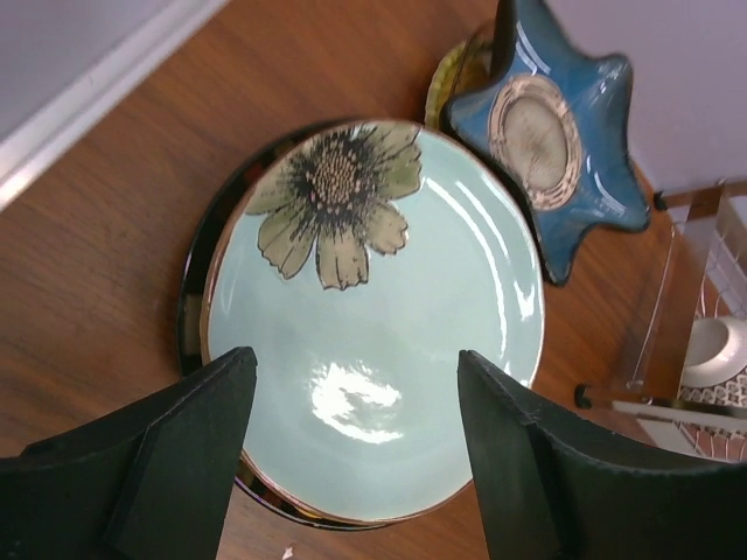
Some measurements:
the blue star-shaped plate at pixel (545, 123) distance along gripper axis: 9.9 inches
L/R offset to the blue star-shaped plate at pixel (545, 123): right by 5.5 inches
